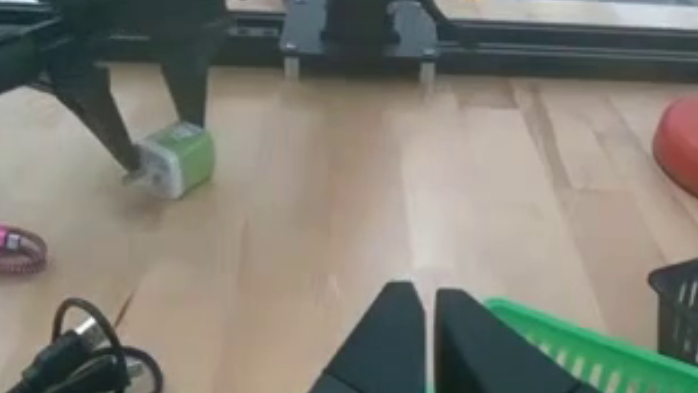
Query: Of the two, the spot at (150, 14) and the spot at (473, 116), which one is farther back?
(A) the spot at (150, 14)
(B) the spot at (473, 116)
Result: (B) the spot at (473, 116)
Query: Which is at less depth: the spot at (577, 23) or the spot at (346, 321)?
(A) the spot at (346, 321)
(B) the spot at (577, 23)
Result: (A) the spot at (346, 321)
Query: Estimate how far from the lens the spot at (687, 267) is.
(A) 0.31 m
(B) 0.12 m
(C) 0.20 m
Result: (A) 0.31 m
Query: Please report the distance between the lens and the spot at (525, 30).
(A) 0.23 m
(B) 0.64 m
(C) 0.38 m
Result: (B) 0.64 m
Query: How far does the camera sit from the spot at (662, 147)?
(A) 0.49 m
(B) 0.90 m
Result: (A) 0.49 m
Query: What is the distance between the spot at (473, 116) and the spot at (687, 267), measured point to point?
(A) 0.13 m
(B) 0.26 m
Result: (B) 0.26 m
